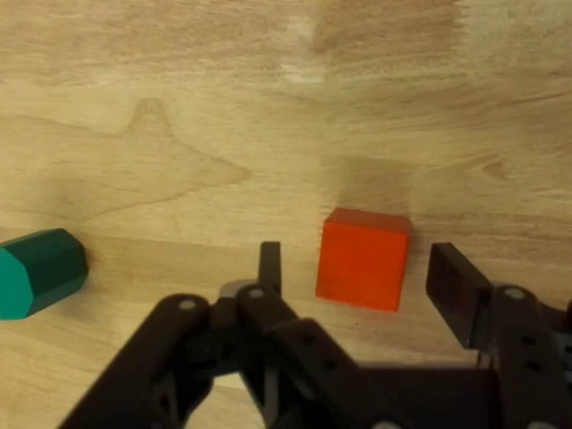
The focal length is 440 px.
how far is the red cube at (361, 261) from point (541, 146) in real life
A. 13 inches
B. 3 inches
C. 6 inches
D. 2 inches
Answer:
B.
What depth would a depth sensor at the camera report for point (459, 208)?
A. 15 inches
B. 3 inches
C. 2 inches
D. 7 inches
Answer:
D.
What is the direct line distance between point (126, 317) and point (102, 39)?
A. 10 inches
B. 18 inches
C. 6 inches
D. 31 inches
Answer:
C.
depth from camera for the red cube at (361, 261)
A. 7 inches
B. 14 inches
C. 66 inches
D. 31 inches
Answer:
A.
Please identify which of point (126, 317) and point (296, 118) is nearest the camera.
A. point (296, 118)
B. point (126, 317)
Answer:
A.
Camera distance of point (409, 291)?
A. 8 inches
B. 5 inches
Answer:
A.
